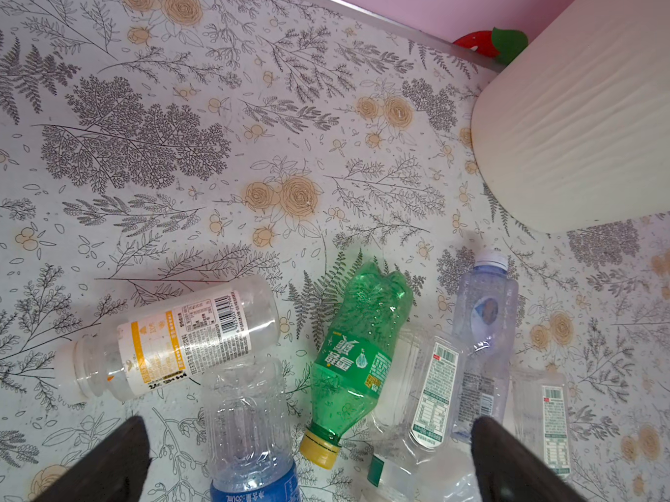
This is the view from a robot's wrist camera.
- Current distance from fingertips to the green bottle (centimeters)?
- Distance is 17.6 cm.
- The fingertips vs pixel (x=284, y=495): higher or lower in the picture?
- In the picture, the fingertips appear higher than pixel (x=284, y=495).
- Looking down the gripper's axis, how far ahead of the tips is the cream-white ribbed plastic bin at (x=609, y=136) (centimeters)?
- About 24.1 cm.
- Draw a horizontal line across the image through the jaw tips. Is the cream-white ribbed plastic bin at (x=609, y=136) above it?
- Yes.
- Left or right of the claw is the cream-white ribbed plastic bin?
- That's right.
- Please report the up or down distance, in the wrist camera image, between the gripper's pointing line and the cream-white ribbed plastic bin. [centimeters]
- 3.8 cm up in the wrist view.
